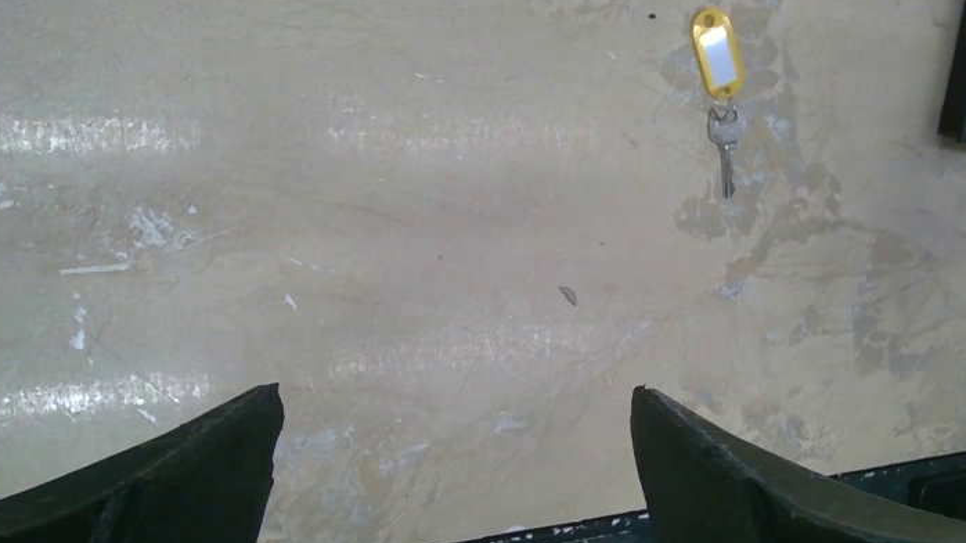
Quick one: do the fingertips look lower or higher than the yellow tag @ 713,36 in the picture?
Lower
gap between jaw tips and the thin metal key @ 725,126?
0.274 m
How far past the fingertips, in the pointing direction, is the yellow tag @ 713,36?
0.244 m
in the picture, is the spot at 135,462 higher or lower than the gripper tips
Lower
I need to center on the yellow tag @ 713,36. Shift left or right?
Right
